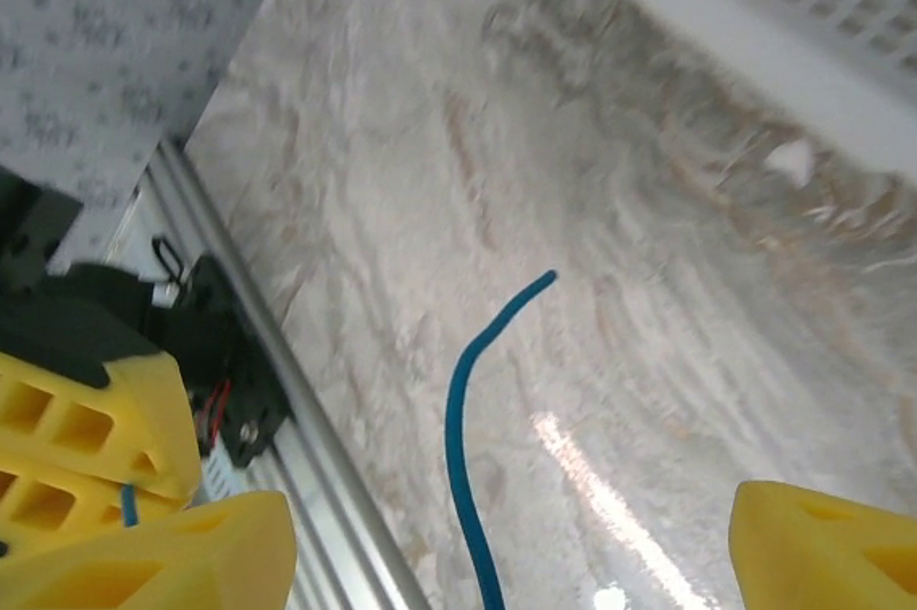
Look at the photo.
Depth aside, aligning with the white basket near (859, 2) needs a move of one hundred forty-seven millimetres right and sixty-five millimetres up.
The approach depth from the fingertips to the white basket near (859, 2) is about two hundred twelve millimetres.
